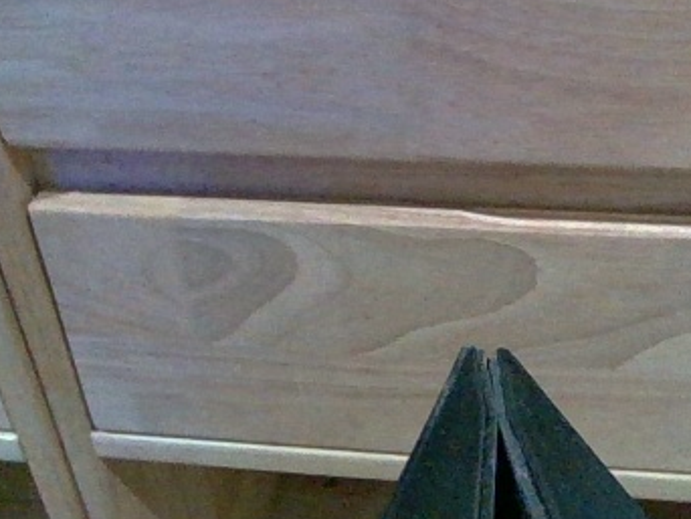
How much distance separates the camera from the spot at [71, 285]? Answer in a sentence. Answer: Relative to the camera, the spot at [71, 285] sits at a depth of 39.0 cm.
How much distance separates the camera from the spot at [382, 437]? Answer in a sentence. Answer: Relative to the camera, the spot at [382, 437] sits at a depth of 41.3 cm.
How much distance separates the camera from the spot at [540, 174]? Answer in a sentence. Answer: Relative to the camera, the spot at [540, 174] sits at a depth of 31.9 cm.
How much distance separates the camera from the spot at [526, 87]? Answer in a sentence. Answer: Relative to the camera, the spot at [526, 87] sits at a depth of 29.0 cm.
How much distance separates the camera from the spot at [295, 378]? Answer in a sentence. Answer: Relative to the camera, the spot at [295, 378] sits at a depth of 39.9 cm.
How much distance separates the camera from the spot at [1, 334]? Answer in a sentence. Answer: Relative to the camera, the spot at [1, 334] sits at a depth of 41.2 cm.
